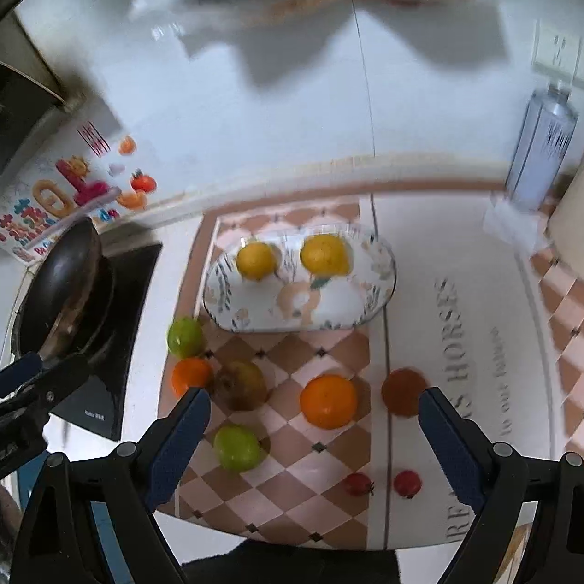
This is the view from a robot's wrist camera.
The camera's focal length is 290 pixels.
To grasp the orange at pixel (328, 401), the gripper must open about 6.3 centimeters.
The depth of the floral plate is 40.0 centimeters.
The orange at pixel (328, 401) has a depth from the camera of 29.3 centimeters.
